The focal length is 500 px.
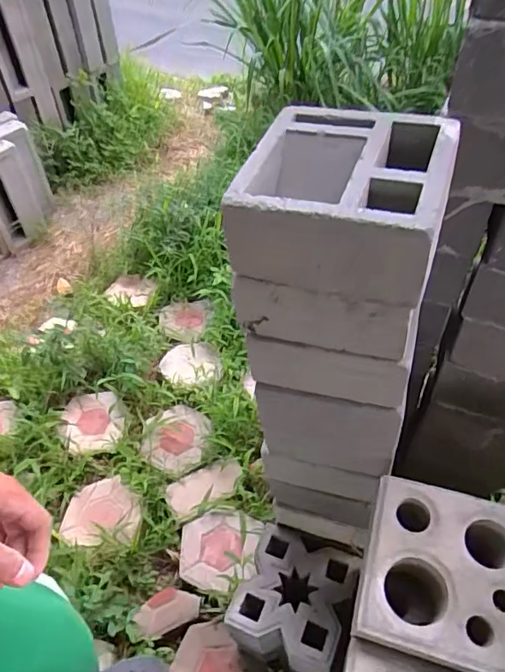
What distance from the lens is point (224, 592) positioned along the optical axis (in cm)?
108.3

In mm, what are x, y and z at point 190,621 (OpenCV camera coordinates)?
(-132, 607, 1069)

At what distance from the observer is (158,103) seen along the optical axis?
8.149ft

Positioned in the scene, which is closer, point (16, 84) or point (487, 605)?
point (487, 605)

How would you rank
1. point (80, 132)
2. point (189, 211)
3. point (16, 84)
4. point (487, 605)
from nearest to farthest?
1. point (487, 605)
2. point (189, 211)
3. point (16, 84)
4. point (80, 132)

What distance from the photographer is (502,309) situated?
29.54 inches

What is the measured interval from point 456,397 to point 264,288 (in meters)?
0.51

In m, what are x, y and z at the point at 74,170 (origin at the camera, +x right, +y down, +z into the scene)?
(-0.785, -0.729, 2.211)

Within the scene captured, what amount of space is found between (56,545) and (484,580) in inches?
35.63

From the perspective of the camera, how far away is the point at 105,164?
222.7 centimetres

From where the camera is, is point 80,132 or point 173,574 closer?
point 173,574

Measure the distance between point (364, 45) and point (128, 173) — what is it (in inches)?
48.67

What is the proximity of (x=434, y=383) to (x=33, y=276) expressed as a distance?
5.085 ft

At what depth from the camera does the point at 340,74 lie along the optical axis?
2.10 meters

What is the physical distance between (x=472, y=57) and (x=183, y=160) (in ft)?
7.15

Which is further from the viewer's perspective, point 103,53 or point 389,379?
point 103,53

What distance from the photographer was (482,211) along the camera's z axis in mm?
680

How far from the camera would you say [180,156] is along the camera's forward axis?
2604mm

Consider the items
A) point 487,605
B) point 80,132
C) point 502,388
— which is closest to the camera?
point 487,605

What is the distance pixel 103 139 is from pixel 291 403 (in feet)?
6.34

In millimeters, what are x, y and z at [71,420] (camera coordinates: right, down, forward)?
(-500, 233, 1389)

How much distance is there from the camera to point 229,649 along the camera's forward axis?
3.381 ft

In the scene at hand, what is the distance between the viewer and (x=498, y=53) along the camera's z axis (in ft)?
1.88
